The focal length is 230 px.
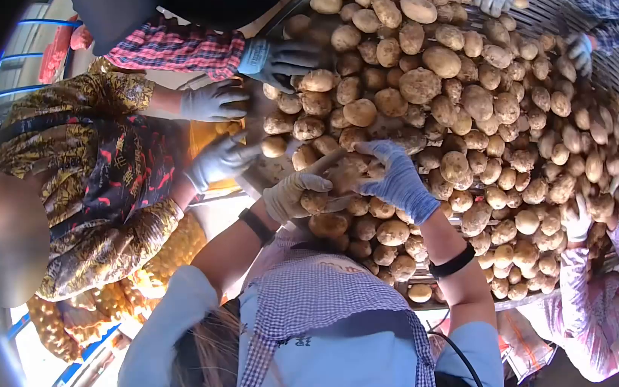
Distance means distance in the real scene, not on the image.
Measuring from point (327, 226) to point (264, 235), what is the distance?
134 mm

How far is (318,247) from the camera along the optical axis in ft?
1.658

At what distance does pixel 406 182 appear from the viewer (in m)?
0.323

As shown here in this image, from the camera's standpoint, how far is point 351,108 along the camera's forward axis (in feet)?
1.329

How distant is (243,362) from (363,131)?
1.475ft

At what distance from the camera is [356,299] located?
217 mm

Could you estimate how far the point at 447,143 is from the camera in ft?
1.337

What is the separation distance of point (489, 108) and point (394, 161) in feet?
0.795

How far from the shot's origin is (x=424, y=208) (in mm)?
310

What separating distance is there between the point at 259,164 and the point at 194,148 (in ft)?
0.722

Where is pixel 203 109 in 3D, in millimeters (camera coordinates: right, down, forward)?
(-242, -187, 462)

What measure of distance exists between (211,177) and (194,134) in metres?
0.211

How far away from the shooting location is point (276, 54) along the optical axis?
382mm

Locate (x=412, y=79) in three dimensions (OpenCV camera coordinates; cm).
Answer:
(17.4, -20.0, 34.2)

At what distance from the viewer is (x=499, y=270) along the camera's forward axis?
41.7 centimetres

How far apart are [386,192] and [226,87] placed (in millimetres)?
418

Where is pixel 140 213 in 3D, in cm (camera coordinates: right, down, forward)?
(-39.8, 4.3, 43.7)

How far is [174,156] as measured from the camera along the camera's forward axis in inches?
27.43
